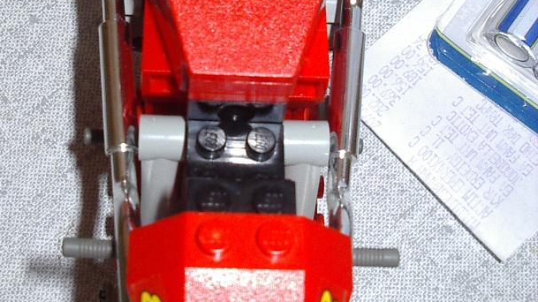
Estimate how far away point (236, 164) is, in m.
0.150
